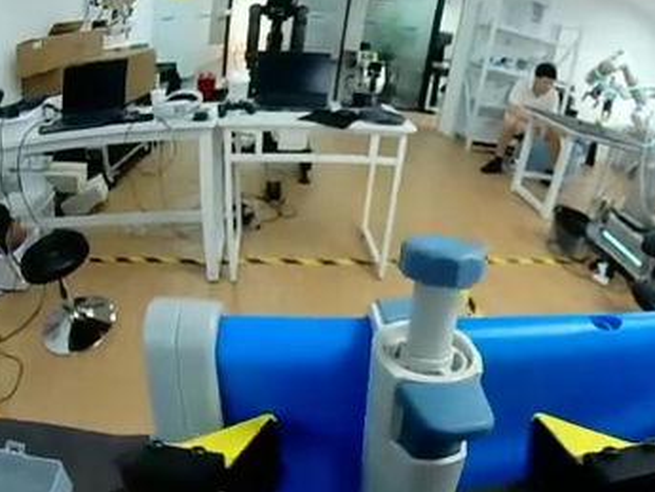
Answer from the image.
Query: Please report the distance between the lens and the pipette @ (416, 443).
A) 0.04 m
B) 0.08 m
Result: B)
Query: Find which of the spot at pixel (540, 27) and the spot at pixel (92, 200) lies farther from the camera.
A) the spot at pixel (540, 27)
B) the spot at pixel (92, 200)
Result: A)
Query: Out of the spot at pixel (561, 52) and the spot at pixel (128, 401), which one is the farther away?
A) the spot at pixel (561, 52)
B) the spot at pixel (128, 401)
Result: A)
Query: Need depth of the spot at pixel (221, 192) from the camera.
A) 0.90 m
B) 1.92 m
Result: B)
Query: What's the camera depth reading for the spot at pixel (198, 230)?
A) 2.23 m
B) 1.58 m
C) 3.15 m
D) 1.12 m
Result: A)
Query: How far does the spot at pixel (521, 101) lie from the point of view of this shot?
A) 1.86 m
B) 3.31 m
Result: B)
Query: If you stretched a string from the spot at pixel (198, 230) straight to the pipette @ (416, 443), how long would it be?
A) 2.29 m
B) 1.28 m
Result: A)
